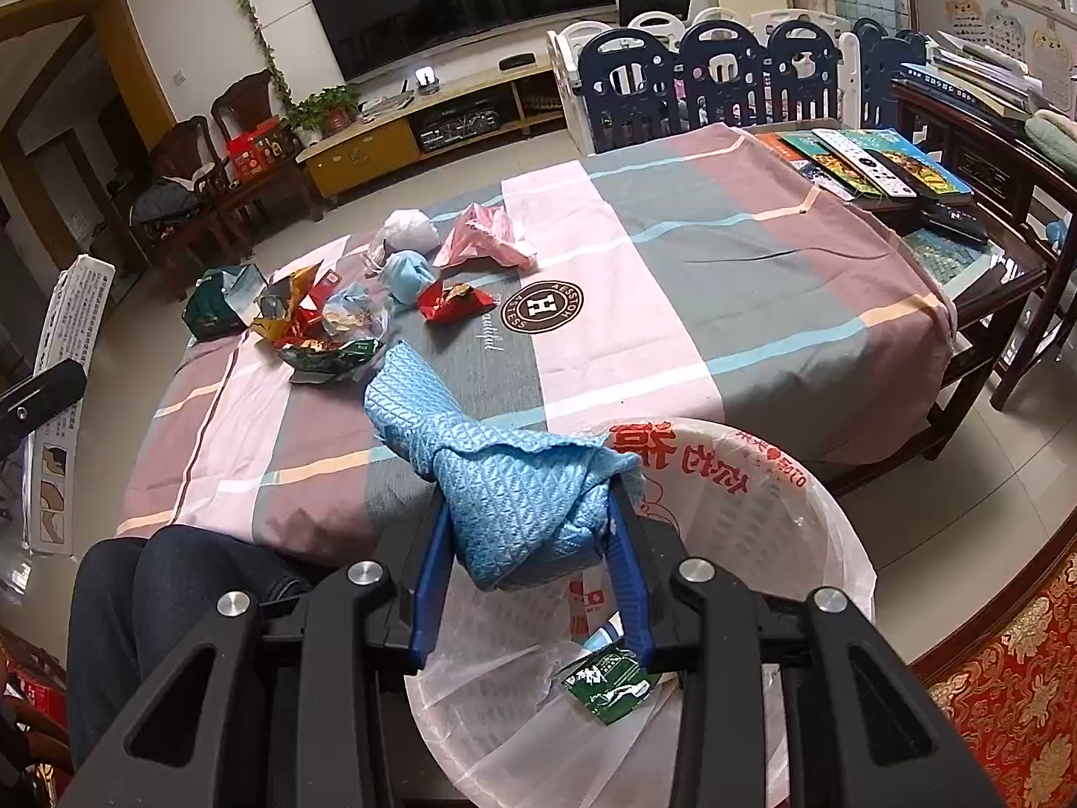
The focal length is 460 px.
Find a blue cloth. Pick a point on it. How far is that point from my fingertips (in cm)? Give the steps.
Where the fingertips would meet: pixel (538, 496), depth: about 12.9 cm
Blue cloth: pixel (405, 275), depth: about 48.2 cm
Ahead = object depth - fingertip depth = 48.2 - 12.9 = 35.3 cm
Right of the fingertips: about -14.2 cm
Down from the fingertips: about -14.1 cm
Total distance = sqrt(ahead^2 + right^2 + down^2) = sqrt(35.3^2 + (-14.2)^2 + (-14.1)^2) = 40.6 cm
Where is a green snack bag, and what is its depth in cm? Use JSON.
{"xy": [607, 680], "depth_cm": 30.6}
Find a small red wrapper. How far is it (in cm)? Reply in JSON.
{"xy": [443, 304], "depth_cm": 43.6}
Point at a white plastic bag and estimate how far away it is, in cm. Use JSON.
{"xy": [781, 553], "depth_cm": 26.9}
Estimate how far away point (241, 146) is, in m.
1.920
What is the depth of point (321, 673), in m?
0.048
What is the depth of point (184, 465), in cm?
42.6
